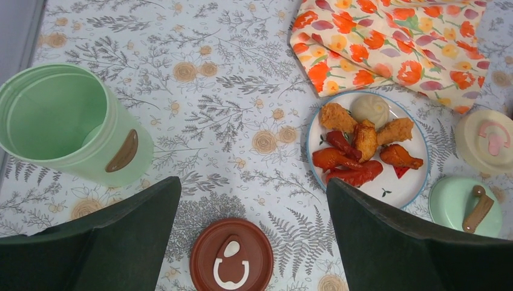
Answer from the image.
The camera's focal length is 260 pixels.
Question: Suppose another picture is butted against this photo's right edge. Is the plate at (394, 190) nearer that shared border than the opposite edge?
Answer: yes

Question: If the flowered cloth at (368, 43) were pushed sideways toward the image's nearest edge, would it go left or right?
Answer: right

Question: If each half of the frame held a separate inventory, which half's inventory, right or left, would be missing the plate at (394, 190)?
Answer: left

